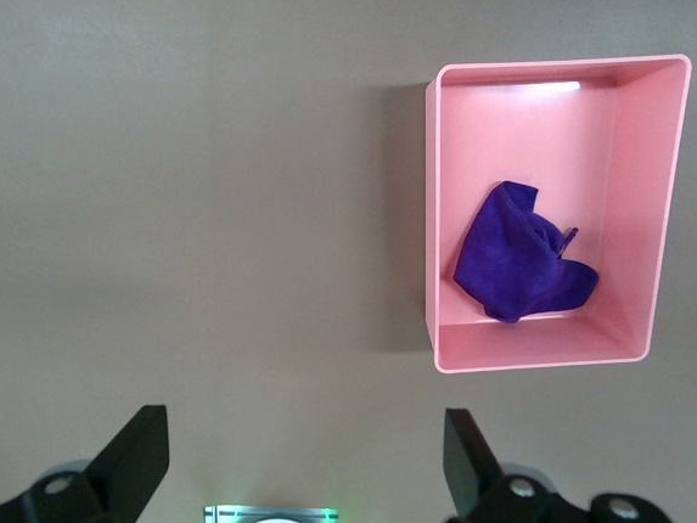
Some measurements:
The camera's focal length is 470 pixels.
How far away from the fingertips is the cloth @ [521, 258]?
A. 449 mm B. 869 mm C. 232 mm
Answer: A.
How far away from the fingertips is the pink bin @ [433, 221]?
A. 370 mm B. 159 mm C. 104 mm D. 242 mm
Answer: A.
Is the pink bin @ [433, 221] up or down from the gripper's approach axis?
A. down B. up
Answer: B.
